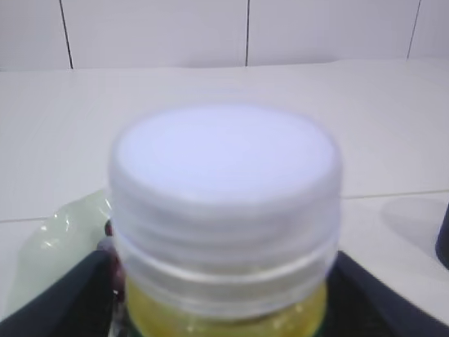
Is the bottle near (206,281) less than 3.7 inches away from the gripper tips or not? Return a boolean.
true
